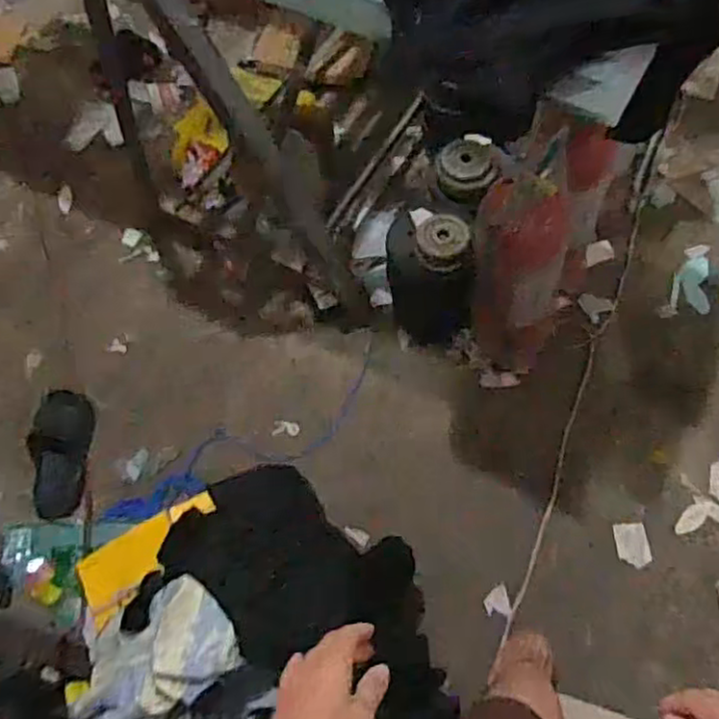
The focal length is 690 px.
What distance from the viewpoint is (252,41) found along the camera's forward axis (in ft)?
6.995

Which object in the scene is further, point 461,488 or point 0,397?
point 0,397

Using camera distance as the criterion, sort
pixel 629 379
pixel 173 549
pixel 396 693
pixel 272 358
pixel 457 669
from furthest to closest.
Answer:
pixel 272 358 → pixel 629 379 → pixel 457 669 → pixel 396 693 → pixel 173 549

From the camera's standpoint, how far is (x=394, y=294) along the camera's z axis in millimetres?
1653

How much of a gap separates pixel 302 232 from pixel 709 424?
1041 millimetres

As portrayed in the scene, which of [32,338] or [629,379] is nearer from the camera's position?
[629,379]

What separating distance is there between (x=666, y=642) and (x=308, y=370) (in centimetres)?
94.0

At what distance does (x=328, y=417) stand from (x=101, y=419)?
1.703ft

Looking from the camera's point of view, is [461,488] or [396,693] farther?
[461,488]

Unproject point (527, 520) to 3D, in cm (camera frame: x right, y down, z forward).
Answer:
(35.3, 33.5, 145.2)

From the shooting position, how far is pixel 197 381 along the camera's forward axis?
171.1 cm

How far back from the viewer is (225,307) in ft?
5.771

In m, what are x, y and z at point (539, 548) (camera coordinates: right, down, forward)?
(0.372, 0.387, 1.432)

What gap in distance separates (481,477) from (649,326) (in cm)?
53.5

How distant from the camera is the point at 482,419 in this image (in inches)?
60.55

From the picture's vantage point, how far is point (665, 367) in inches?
60.64

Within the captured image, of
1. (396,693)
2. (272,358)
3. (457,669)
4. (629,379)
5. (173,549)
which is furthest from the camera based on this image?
(272,358)

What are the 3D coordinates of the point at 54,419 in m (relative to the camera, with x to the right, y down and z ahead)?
(-0.668, 0.128, 1.597)

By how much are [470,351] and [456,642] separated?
60.4 cm

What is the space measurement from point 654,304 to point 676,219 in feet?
0.967

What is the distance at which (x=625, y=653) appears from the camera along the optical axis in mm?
1345

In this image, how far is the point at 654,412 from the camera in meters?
1.501

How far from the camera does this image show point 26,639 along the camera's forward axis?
146.5 centimetres
